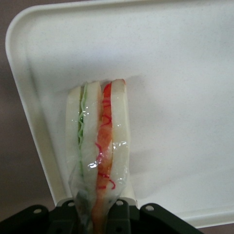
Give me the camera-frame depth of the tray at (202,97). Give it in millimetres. 188 millimetres
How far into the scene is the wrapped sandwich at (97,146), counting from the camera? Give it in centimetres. 12.4 centimetres
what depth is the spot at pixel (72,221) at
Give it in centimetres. 9.5 centimetres
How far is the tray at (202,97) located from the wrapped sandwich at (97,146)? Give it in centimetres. 12.5 centimetres
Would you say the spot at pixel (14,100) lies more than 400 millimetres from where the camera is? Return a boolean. False
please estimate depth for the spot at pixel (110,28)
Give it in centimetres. 16.3 centimetres
